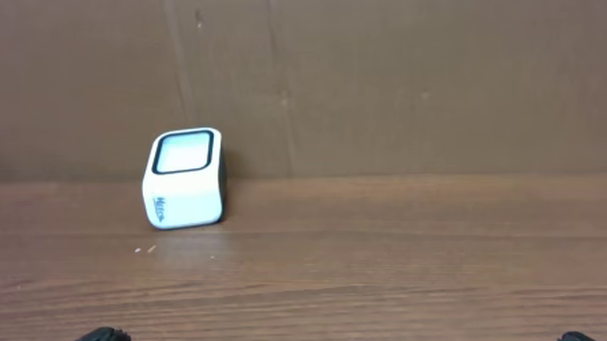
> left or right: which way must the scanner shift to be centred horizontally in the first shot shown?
right
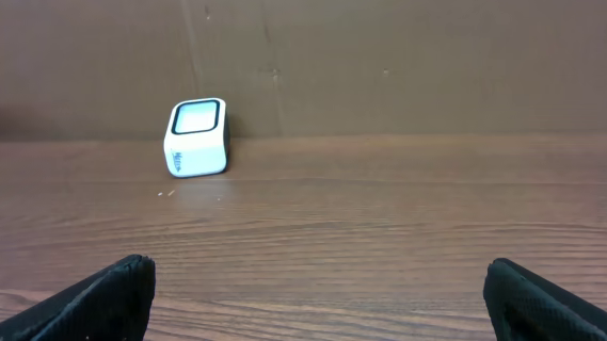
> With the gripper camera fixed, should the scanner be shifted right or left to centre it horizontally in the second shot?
right
